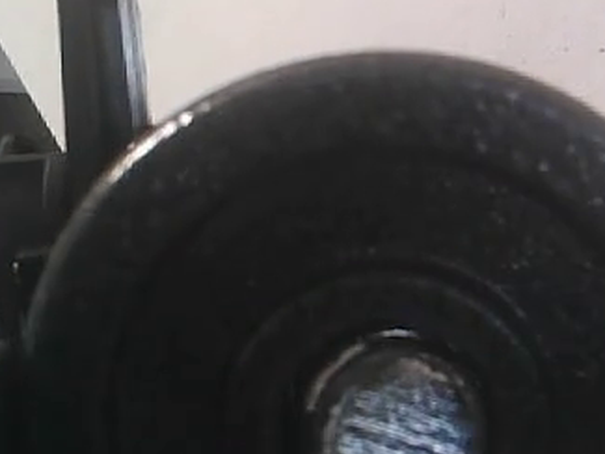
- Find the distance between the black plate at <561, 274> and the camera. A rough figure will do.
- 97 millimeters
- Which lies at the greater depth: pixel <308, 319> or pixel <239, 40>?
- Pixel <239, 40>
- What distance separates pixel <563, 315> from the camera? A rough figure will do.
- 97 millimeters
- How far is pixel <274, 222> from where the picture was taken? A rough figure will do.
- 99 millimeters
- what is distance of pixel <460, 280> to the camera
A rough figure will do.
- 98 millimeters
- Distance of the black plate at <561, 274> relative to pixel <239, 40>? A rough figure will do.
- 460 millimeters
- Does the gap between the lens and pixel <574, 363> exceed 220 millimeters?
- Nope
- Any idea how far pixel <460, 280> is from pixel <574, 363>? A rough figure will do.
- 15 millimeters
